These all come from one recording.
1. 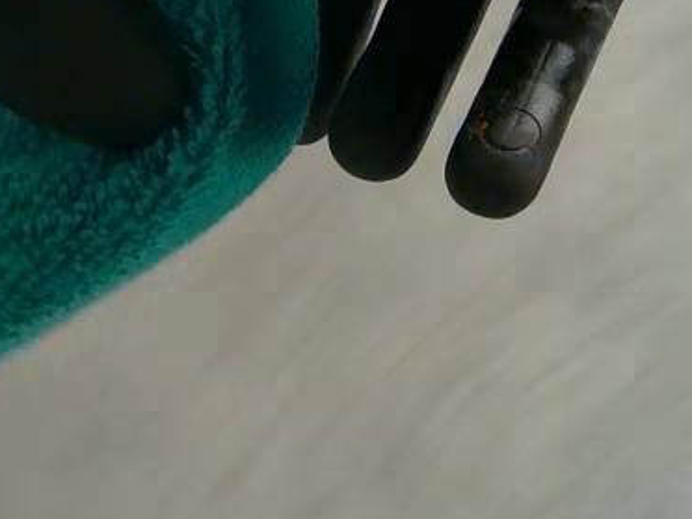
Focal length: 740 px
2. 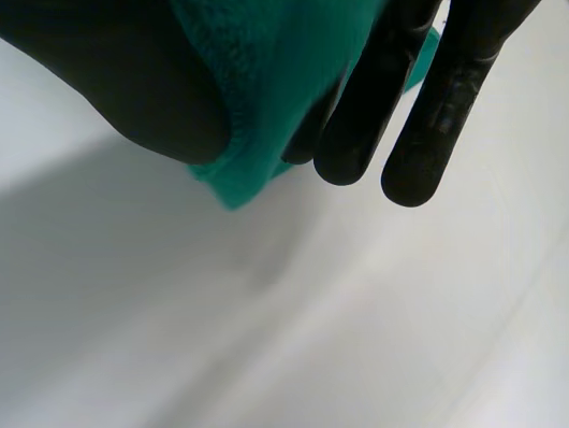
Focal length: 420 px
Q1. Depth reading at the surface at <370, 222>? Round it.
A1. 0.25 m.

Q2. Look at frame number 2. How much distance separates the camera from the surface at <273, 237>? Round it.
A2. 0.21 m.

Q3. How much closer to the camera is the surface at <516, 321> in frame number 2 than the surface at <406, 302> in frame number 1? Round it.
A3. 0.25 m.

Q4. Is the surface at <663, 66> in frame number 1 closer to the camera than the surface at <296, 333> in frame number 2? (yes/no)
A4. No.

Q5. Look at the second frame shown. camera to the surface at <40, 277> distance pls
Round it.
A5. 0.15 m.

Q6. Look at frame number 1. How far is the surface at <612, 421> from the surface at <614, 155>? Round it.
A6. 0.19 m.

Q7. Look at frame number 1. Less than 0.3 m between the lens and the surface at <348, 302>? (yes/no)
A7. No.

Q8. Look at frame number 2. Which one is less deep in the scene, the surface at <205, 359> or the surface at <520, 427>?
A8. The surface at <205, 359>.

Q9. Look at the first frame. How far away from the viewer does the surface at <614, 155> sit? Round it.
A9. 0.54 m.

